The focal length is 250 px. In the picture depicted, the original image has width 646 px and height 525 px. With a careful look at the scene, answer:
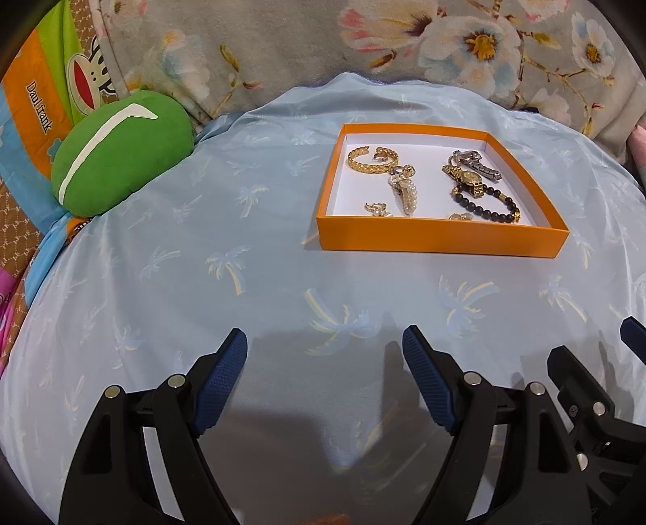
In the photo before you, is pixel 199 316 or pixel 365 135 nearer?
pixel 199 316

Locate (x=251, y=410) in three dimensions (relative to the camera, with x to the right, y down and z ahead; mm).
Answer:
(-38, 79, 111)

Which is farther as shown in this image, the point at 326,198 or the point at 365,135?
the point at 365,135

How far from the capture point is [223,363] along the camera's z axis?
0.273 ft

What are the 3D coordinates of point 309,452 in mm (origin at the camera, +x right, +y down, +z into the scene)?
(-6, 92, 93)

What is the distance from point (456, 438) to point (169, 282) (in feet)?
0.71

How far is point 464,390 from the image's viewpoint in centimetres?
6.3

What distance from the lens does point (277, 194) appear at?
0.25m

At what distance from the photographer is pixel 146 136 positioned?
350mm

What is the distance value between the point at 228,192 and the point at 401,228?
20.5cm

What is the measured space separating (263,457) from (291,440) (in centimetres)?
1.8

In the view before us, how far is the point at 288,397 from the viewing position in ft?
0.38

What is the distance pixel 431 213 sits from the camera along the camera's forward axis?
0.653ft

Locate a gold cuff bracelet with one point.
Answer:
(370, 163)

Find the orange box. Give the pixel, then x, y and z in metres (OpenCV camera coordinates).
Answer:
[439,238], at (0.080, -0.016, 0.157)

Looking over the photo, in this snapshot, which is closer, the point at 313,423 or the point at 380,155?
the point at 313,423

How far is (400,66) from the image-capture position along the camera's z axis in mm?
336

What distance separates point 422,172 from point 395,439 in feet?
0.82

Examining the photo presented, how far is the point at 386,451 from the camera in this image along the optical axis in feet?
0.29

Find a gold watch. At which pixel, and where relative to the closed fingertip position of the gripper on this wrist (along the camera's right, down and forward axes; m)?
[466, 179], offset (0.144, -0.117, 0.080)
